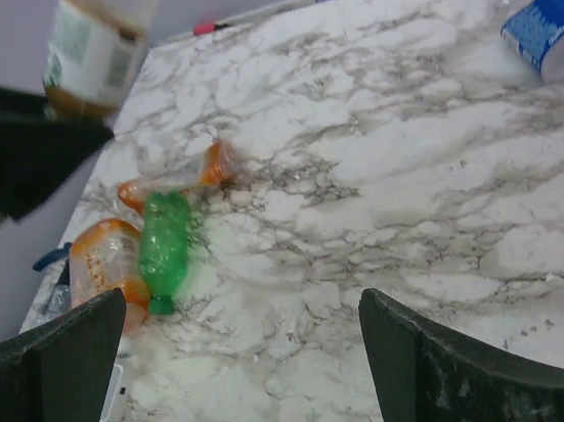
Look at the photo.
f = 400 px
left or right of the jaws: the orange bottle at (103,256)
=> Hmm, left.
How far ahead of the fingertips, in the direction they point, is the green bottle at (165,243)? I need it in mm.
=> 252 mm along the approach axis.
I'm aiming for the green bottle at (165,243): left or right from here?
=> Hmm, left.
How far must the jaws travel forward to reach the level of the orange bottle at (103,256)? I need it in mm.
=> 254 mm from the fingertips.
